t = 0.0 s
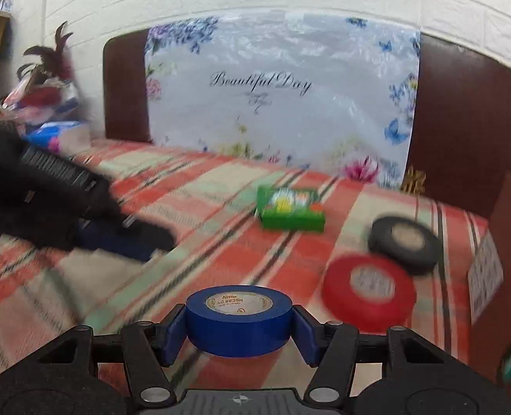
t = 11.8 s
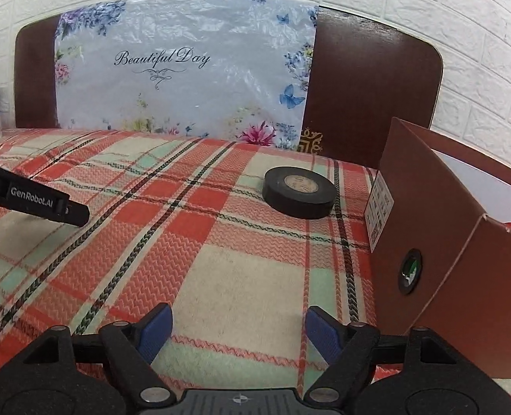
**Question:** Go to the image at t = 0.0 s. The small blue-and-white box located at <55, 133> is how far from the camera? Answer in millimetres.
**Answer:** Maybe 435 mm.

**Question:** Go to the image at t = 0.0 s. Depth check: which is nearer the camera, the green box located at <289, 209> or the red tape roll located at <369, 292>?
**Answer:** The red tape roll is in front.

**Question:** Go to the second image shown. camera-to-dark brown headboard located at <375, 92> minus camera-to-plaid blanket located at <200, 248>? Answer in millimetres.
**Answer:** The dark brown headboard located at <375, 92> is 179 mm farther back.

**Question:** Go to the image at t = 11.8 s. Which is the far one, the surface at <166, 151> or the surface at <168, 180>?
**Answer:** The surface at <166, 151> is the farther one.

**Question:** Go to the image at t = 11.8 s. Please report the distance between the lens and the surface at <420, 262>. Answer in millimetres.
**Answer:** 126 mm or so.

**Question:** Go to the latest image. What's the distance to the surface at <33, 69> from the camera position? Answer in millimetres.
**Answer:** Somewhere near 410 mm.

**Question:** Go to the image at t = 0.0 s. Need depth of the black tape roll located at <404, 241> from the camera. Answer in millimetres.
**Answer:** I'd estimate 233 mm.

